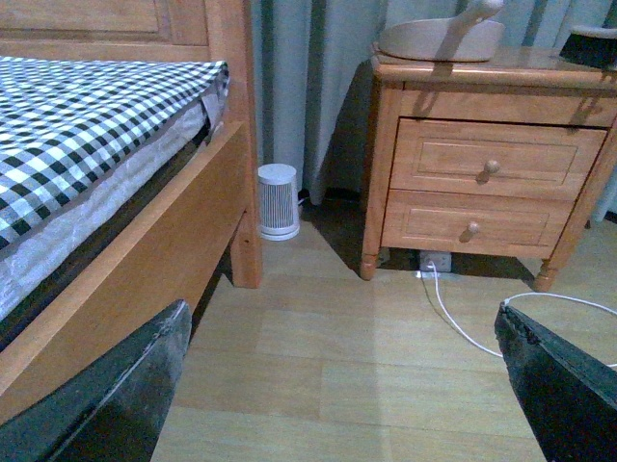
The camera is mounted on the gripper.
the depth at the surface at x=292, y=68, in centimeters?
93.5 centimeters
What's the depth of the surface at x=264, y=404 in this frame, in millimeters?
662 millimeters
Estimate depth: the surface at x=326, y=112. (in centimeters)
101.9 centimeters
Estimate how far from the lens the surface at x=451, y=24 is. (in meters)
0.652 meters
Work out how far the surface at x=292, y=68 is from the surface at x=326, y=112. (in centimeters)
14.4 centimeters
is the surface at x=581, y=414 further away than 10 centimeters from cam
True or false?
False
